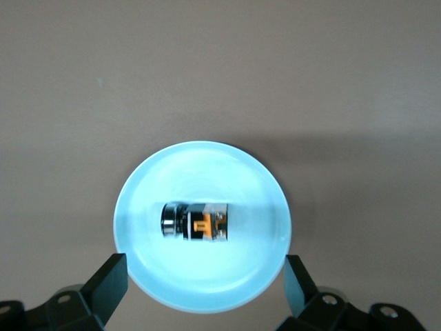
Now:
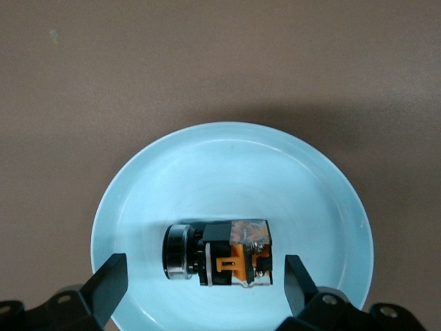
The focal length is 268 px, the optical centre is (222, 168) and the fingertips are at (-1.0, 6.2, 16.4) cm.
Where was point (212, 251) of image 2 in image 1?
[192, 217]
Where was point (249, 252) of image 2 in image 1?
[213, 219]
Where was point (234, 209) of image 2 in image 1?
[207, 195]
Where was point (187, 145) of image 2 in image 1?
[179, 154]
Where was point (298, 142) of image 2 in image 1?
[249, 156]
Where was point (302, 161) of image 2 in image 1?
[251, 168]
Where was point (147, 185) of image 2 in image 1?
[152, 178]
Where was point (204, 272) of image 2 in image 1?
[186, 230]
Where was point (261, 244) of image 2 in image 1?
[221, 215]
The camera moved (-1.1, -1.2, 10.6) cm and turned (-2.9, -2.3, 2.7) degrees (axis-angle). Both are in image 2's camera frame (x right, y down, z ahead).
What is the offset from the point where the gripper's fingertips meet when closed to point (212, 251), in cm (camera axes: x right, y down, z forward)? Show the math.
Same point in image 1: (192, 217)
Lens distortion: small
Corrected for the turn = (192, 217) rotated by (2.9, 2.3, -2.7) degrees = (205, 204)
Parallax in y = 204 - 251 = -47 px
Pixels from centre = 204 - 168 = 36 px
Depth = (focal length · move down - pixels from centre · move ahead) / parallax = (268 · (-1.2) - 36 · 10.6) / (-47) = (-321.6 - 381.6) / (-47) = -703.2 / (-47) = 15.0 cm
Right of the camera = (x - centre x) · depth / focal length = (212 - 222) · 15.0 / 268 = -0.6 cm
Down from the camera = (y - centre y) · depth / focal length = (251 - 168) · 15.0 / 268 = 4.6 cm
Offset = (right, down, depth) - fingertips = (-0.6, 4.6, 15.0) - (-1.0, 6.2, 16.4) = (0.4, -1.6, -1.4) cm
Between the fingers? maybe
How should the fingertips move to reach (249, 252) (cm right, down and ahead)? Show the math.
Same point in image 1: (213, 219)
Lens distortion: small
Corrected for the turn = (213, 219) rotated by (2.9, 2.3, -2.7) degrees = (226, 205)
Parallax in y = 205 - 252 = -47 px
Pixels from centre = 205 - 168 = 37 px
Depth = (focal length · move down - pixels from centre · move ahead) / parallax = (268 · (-1.2) - 37 · 10.6) / (-47) = (-321.6 - 392.2) / (-47) = -713.8 / (-47) = 15.2 cm
Right of the camera = (x - centre x) · depth / focal length = (249 - 222) · 15.2 / 268 = 1.5 cm
Down from the camera = (y - centre y) · depth / focal length = (252 - 168) · 15.2 / 268 = 4.8 cm
Offset = (right, down, depth) - fingertips = (1.5, 4.8, 15.2) - (-1.0, 6.2, 16.4) = (2.5, -1.4, -1.2) cm
Between the fingers? maybe
